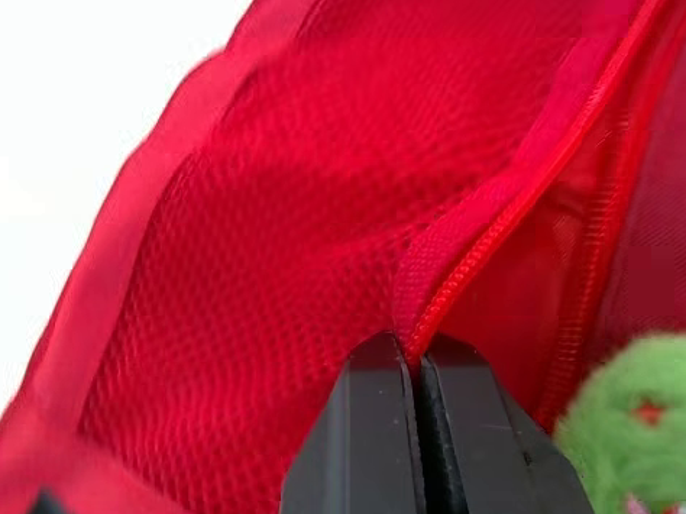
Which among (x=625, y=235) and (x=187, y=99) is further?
(x=187, y=99)

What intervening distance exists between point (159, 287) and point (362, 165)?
5.4 cm

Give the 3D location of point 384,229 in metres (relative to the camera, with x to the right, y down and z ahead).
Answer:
(0.008, -0.005, 0.117)

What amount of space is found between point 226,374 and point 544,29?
4.14 inches

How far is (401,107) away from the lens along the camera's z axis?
0.441 ft

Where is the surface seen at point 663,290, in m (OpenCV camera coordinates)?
(0.065, 0.007, 0.114)

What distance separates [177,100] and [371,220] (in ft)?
0.292

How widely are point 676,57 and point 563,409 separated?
0.091m

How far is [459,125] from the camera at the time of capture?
125 mm

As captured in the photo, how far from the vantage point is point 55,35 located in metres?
0.267

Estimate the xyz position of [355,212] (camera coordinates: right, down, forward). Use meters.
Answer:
(0.003, -0.009, 0.121)

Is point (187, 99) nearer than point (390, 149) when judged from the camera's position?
No

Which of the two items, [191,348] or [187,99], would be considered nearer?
[191,348]

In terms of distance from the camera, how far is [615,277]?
11.5 centimetres

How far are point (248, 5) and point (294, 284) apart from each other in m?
0.120

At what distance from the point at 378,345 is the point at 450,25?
0.308 ft

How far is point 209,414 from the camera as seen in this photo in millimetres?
110

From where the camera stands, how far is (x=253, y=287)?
0.404ft

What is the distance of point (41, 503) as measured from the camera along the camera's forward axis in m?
0.123

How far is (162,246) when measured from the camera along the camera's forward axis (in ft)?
0.445

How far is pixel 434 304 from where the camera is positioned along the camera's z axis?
86mm
